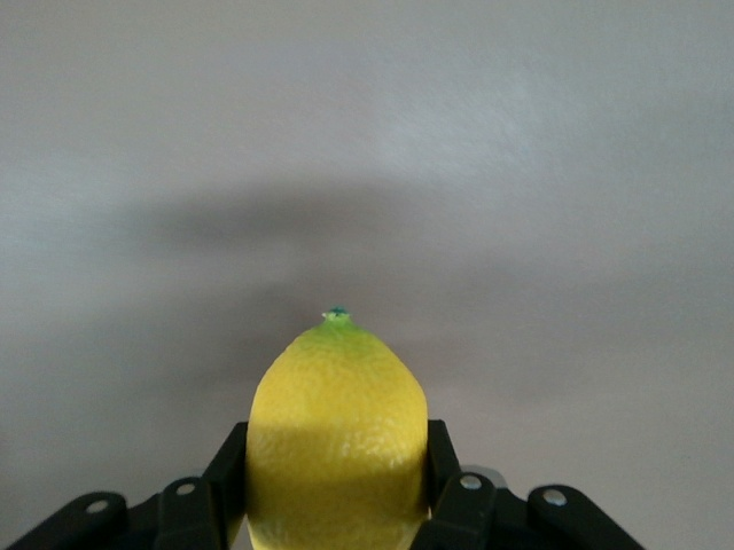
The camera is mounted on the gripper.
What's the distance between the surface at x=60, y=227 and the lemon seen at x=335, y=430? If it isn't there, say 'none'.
I'd say 19.4 centimeters.
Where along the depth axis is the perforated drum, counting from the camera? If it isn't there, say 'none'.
none
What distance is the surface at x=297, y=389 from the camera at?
Estimated at 13.1 centimeters.
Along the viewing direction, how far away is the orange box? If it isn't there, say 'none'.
none
